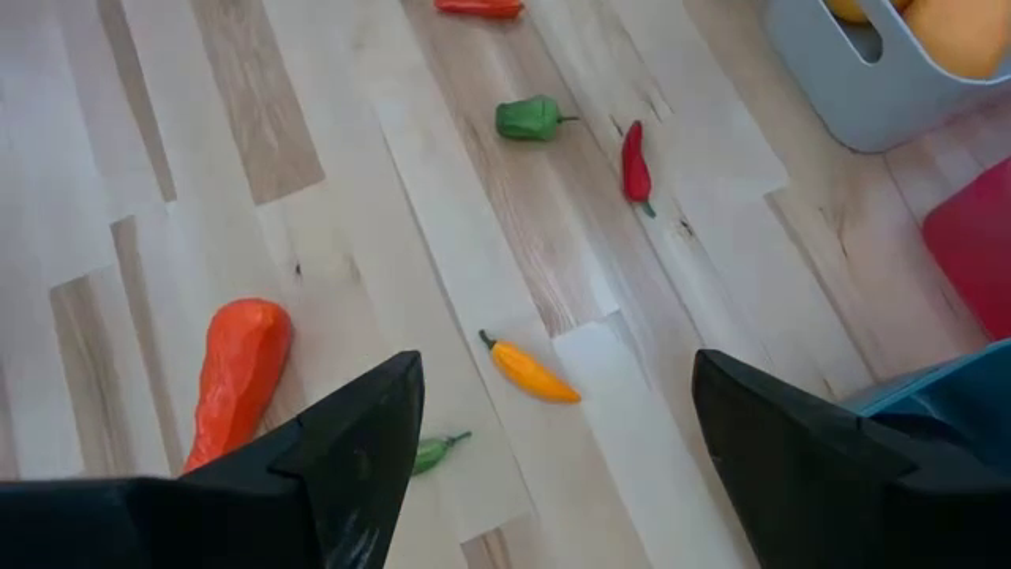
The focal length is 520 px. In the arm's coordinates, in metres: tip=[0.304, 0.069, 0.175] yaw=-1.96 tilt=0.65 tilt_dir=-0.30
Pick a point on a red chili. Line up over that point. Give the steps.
Red chili: pixel (637, 179)
Going straight down, the gripper lands at: (553, 414)
Gap right in the image ≈ 0.051 m
Gap up in the image ≈ 0.133 m
Image right, in the arm's axes = (cos(yaw), sin(yaw)) = (cos(-1.96), sin(-1.96)) = (-0.379, -0.925)
Image up, in the arm's axes = (-sin(yaw), cos(yaw)) = (0.925, -0.379)
Move = gap right × image right + gap up × image up = 0.051 × (-0.379, -0.925) + 0.133 × (0.925, -0.379) = (0.104, -0.098) m
New position = tip + move = (0.304, 0.069) + (0.104, -0.098) = (0.408, -0.029) m
Length of the move = √(0.104² + (-0.098)²) = 0.143 m
Lined up to begin with (within 0.02 m)? 0.143 ≥ 0.02, so no
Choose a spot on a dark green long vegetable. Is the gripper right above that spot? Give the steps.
Dark green long vegetable: pixel (433, 448)
Going straight down, the gripper lands at: (553, 414)
Gap right in the image ≈ -0.064 m
Gap up in the image ≈ -0.018 m
Image right, in the arm's axes = (cos(yaw), sin(yaw)) = (cos(-1.96), sin(-1.96)) = (-0.379, -0.925)
Image up, in the arm's axes = (-sin(yaw), cos(yaw)) = (0.925, -0.379)
Move = gap right × image right + gap up × image up = -0.064 × (-0.379, -0.925) + (-0.018) × (0.925, -0.379) = (0.008, 0.066) m
New position = tip + move = (0.304, 0.069) + (0.008, 0.066) = (0.312, 0.135) m
Length of the move = √(0.008² + 0.066²) = 0.066 m
Lined up (within 0.02 m)? 0.066 ≥ 0.02, so no
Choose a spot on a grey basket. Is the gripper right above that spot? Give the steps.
Grey basket: pixel (882, 95)
Going straight down, the gripper lands at: (553, 414)
Gap right in the image ≈ 0.178 m
Gap up in the image ≈ 0.163 m
Image right, in the arm's axes = (cos(yaw), sin(yaw)) = (cos(-1.96), sin(-1.96)) = (-0.379, -0.925)
Image up, in the arm's axes = (-sin(yaw), cos(yaw)) = (0.925, -0.379)
Move = gap right × image right + gap up × image up = 0.178 × (-0.379, -0.925) + 0.163 × (0.925, -0.379) = (0.083, -0.226) m
New position = tip + move = (0.304, 0.069) + (0.083, -0.226) = (0.387, -0.157) m
Length of the move = √(0.083² + (-0.226)²) = 0.241 m
Lined up (within 0.02 m)? 0.241 ≥ 0.02, so no
